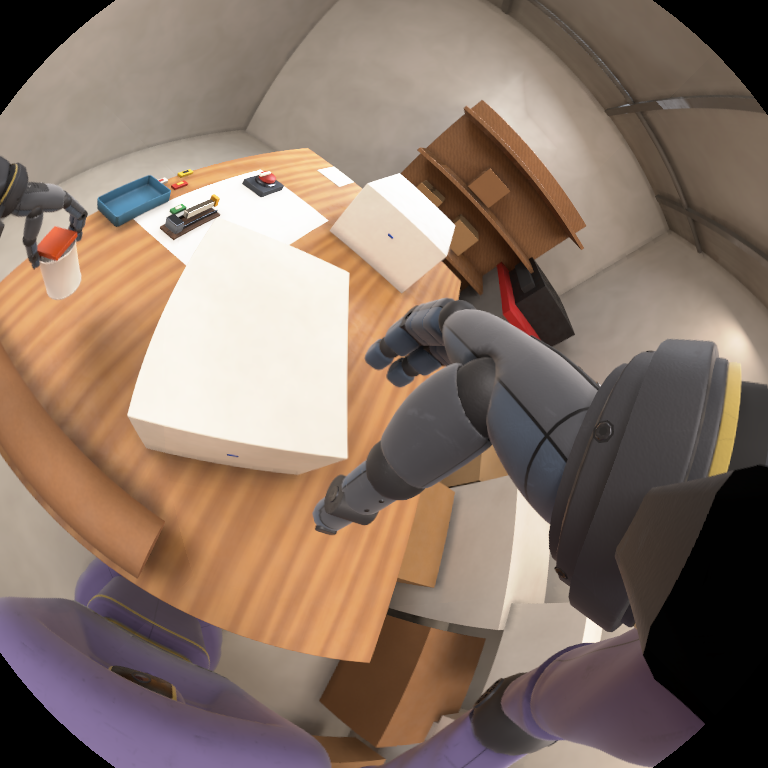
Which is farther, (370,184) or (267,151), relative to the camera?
(267,151)

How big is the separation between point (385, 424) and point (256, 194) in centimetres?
81.6

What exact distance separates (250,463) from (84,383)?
1.101 feet

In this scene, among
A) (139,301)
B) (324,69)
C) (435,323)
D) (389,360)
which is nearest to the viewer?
(435,323)

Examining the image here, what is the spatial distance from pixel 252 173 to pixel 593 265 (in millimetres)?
3007

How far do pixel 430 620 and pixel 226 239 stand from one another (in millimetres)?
1963

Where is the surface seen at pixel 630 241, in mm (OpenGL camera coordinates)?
(2456, 1420, -1789)

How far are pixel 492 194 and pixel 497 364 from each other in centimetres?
217.0

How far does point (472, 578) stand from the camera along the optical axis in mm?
950

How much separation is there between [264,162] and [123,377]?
964 mm

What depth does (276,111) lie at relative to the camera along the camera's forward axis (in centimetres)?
179.1

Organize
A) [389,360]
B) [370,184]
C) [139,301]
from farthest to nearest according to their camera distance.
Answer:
[370,184] > [139,301] > [389,360]

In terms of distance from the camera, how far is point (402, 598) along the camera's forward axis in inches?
44.08

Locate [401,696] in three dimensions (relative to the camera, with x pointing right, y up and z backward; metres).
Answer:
(0.064, -1.150, -0.574)

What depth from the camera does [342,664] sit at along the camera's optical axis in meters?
0.846

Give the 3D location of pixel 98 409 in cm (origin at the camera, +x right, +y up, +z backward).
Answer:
(-46.1, -4.1, -28.7)

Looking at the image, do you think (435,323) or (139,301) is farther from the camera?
(139,301)

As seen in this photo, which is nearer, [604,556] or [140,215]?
[604,556]

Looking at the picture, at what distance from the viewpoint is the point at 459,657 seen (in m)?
0.785

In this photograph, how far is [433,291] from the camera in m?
1.140

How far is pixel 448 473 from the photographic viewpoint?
3.18 inches

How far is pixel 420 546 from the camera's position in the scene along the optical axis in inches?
41.99

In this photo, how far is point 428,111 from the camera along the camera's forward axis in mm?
1627
